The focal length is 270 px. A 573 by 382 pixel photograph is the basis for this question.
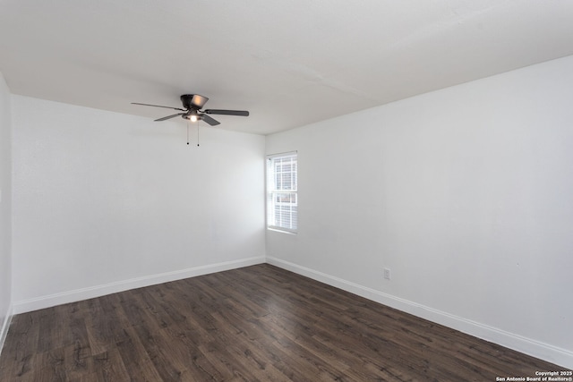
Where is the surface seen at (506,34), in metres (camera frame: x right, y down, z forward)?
(1.49, -1.06, 1.85)

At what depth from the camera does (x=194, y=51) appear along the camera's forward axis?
207 centimetres

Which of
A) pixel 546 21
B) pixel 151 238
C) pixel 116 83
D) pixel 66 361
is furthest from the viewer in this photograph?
pixel 151 238

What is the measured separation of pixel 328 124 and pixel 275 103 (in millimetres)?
1082

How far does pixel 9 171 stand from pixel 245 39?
303 cm

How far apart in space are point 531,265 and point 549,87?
148cm

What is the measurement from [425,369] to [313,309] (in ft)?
4.35

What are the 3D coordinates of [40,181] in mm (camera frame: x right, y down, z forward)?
(-2908, -117, 3234)

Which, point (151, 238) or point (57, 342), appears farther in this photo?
point (151, 238)

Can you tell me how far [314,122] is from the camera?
4242 millimetres

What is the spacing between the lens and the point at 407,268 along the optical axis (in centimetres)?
312

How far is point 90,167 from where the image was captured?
355 cm

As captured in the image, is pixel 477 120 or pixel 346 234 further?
pixel 346 234

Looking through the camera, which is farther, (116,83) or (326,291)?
(326,291)

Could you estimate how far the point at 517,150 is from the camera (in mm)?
2385

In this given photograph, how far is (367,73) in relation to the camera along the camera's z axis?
2477 millimetres

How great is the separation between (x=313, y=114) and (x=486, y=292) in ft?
9.23

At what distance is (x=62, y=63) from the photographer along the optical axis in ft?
7.43

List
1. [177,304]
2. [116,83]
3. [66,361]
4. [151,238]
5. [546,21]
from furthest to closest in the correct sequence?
[151,238] > [177,304] > [116,83] > [66,361] > [546,21]

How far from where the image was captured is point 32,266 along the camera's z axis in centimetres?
319

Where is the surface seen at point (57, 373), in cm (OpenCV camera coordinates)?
(-176, 141, 211)

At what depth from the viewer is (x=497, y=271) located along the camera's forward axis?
2490mm

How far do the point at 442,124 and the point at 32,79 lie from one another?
4.07 m
